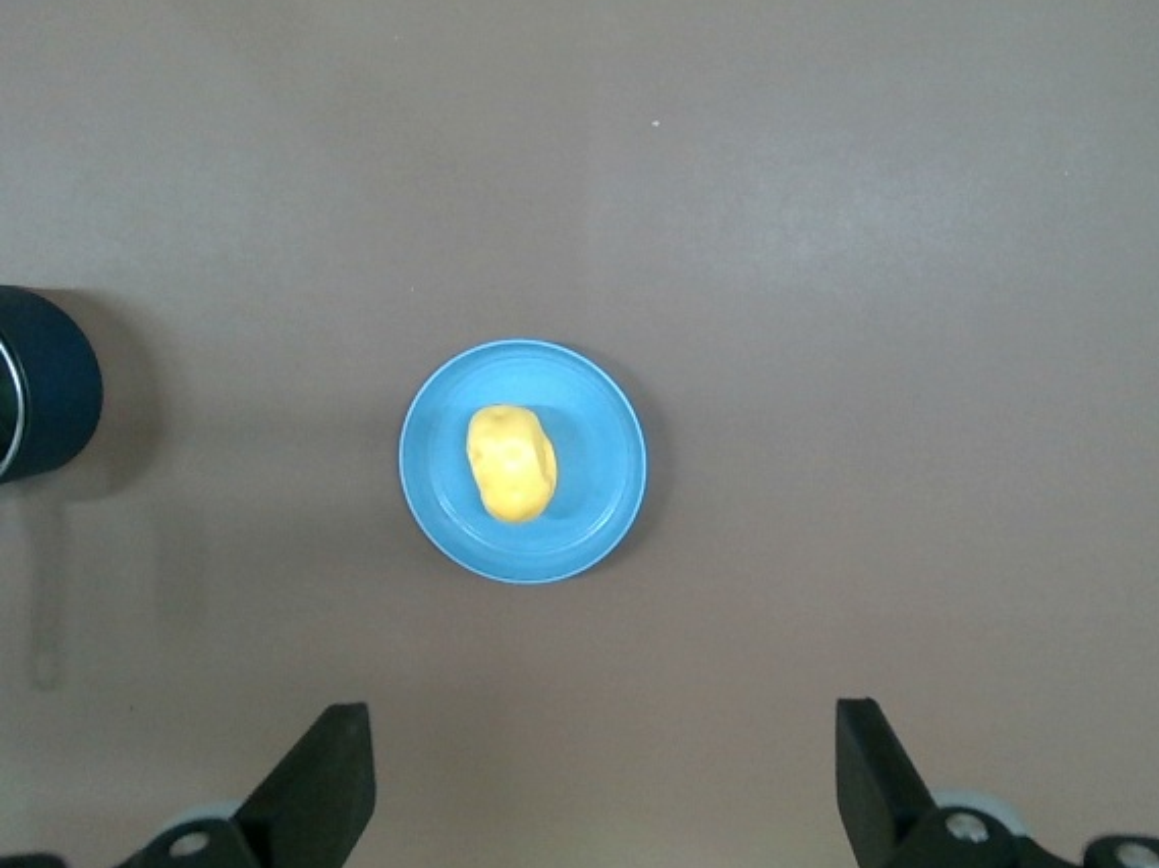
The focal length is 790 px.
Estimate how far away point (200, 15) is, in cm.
60.8
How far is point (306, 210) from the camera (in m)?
0.627
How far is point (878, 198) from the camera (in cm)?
60.6
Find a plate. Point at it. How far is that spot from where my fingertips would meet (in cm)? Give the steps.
Where the fingertips would meet: at (604, 714), depth ≈ 16.4 cm
Plate: at (585, 412), depth ≈ 63.3 cm
Ahead = object depth − fingertip depth = 63.3 − 16.4 = 46.9 cm
Right of the fingertips ≈ -4.6 cm
Down from the fingertips ≈ -7.1 cm
Distance = √(ahead² + right² + down²) = √(46.9² + (-4.6)² + (-7.1)²) = 47.7 cm
